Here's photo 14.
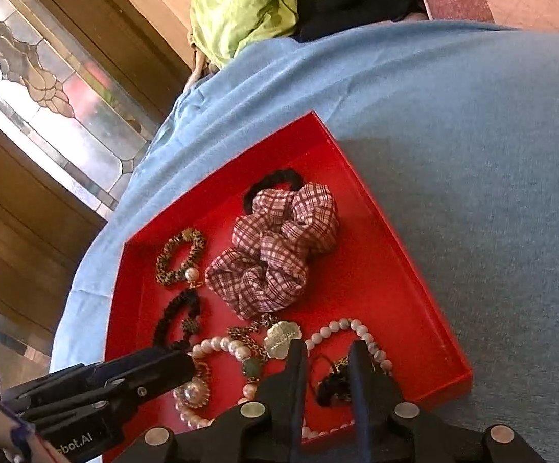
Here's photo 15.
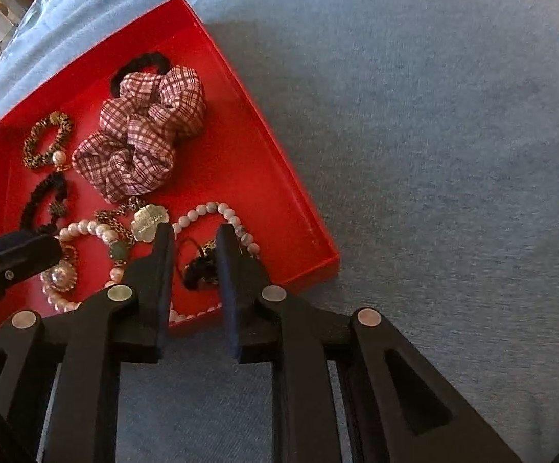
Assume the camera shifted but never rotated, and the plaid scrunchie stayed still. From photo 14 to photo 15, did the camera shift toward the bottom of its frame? yes
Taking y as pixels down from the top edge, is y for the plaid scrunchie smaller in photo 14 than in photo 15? no
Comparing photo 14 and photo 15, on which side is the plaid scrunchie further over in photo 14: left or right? right
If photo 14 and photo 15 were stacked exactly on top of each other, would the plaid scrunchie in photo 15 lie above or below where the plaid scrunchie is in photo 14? above
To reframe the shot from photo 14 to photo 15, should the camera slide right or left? right
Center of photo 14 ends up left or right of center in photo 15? left
